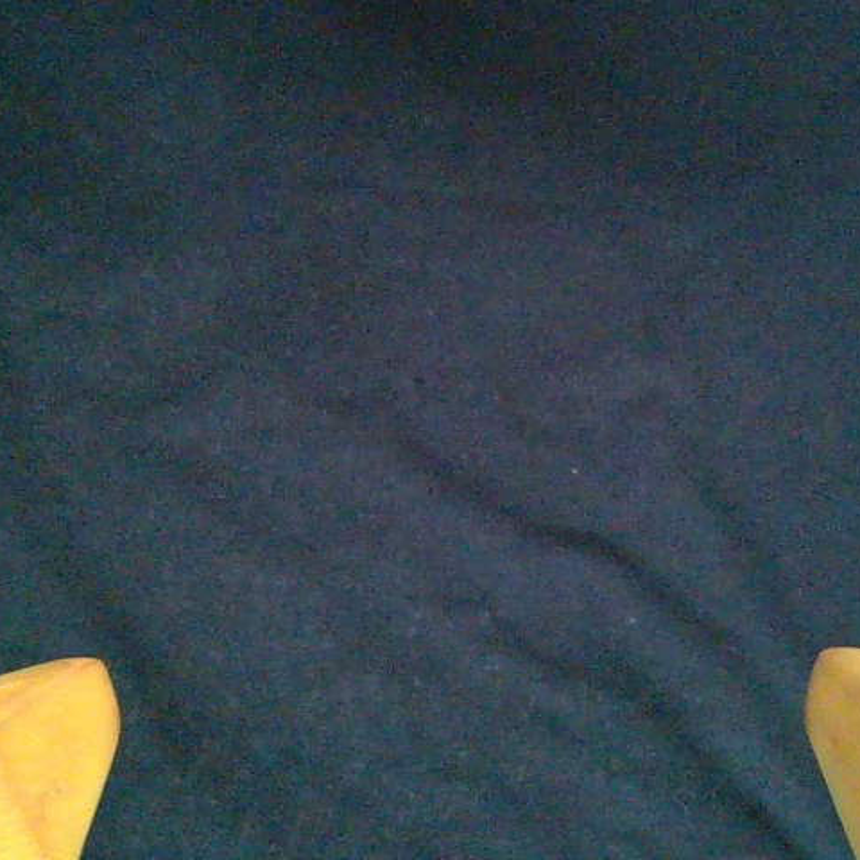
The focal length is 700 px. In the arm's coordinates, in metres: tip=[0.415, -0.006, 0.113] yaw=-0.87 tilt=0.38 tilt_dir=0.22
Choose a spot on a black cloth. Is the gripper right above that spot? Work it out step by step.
Black cloth: at (450, 386)
Where the gripper would land: (392, 518)
Gap right in the picture ≈ 0.017 m
Gap up in the picture ≈ 0.035 m
Picture right, in the arm's axes = (cos(yaw), sin(yaw)) = (cos(-0.87), sin(-0.87)) = (0.645, -0.764)
Picture up, in the arm's axes = (-sin(yaw), cos(yaw)) = (0.764, 0.645)
Move = gap right × picture right + gap up × picture up = 0.017 × (0.645, -0.764) + 0.035 × (0.764, 0.645) = (0.038, 0.010) m
Goal = tip + move = (0.415, -0.006) + (0.038, 0.010) = (0.453, 0.004) m
Distance to move = √(0.038² + 0.010²) = 0.039 m
Lined up (within 0.02 m)? 0.039 ≥ 0.02, so no
